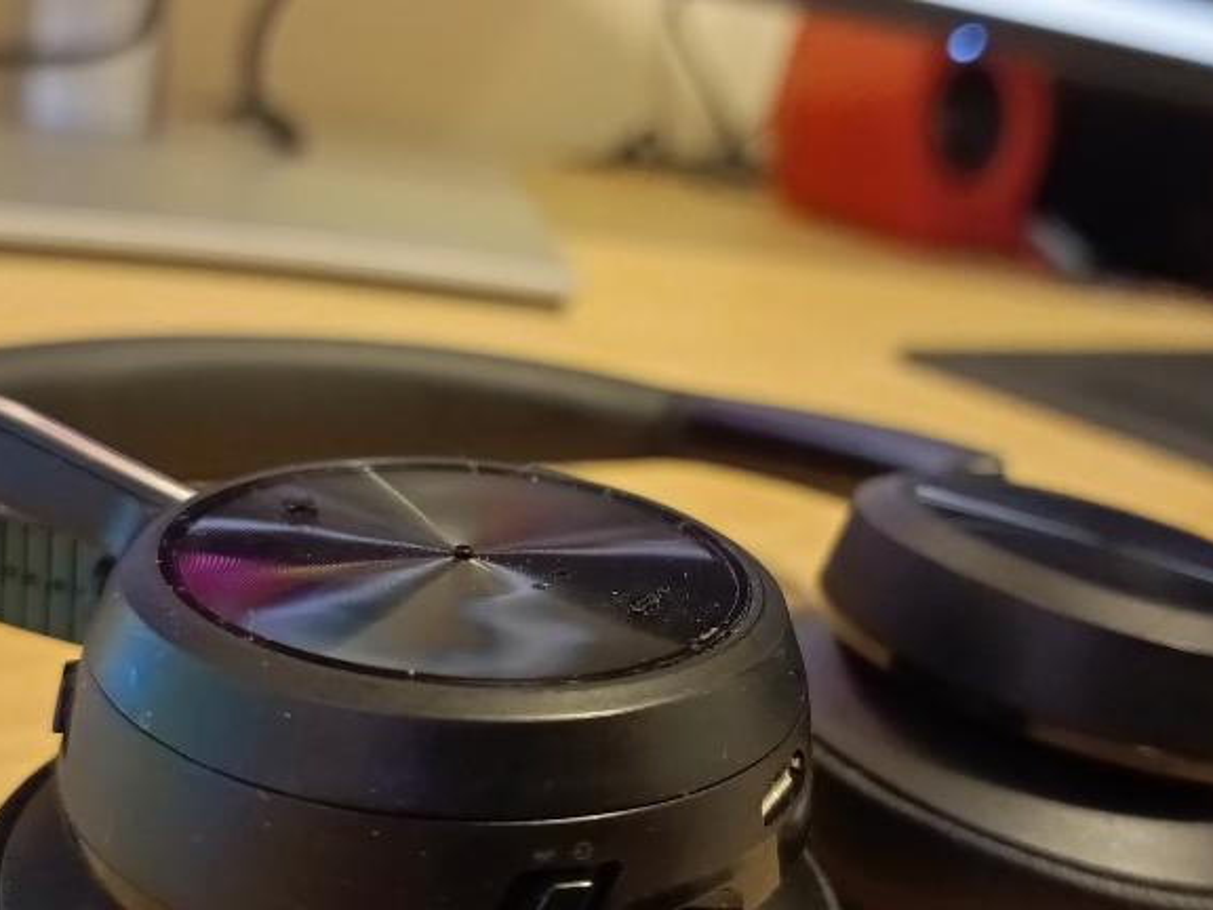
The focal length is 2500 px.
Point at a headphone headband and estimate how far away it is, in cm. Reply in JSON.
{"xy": [279, 430], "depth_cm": 35.9}
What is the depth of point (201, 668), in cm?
23.7
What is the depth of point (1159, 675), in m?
0.278
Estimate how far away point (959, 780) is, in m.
0.283
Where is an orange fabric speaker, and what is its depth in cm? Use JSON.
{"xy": [912, 131], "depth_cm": 73.8}
